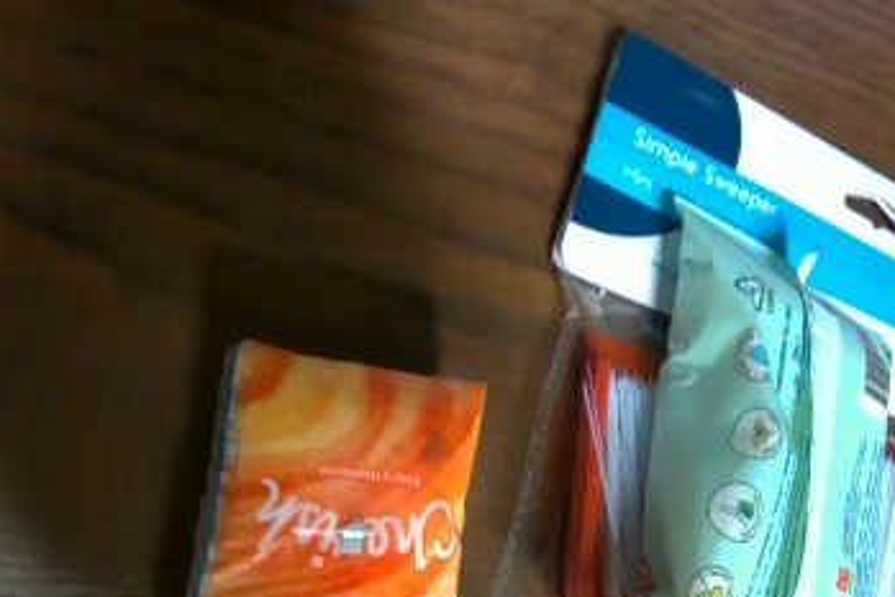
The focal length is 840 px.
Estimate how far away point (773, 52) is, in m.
0.25
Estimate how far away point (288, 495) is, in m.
0.16
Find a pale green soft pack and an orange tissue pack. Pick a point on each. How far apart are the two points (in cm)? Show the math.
Pale green soft pack: at (750, 493), depth ≈ 18.0 cm
Orange tissue pack: at (332, 541), depth ≈ 16.0 cm
Difference across the image ≈ 8.7 cm
Depth difference = 18.0 - 16.0 = 2.0 cm
Distance = √(difference across the image² + depth difference²) = √(8.7² + 2.0²) = 8.9 cm
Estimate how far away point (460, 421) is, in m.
0.17
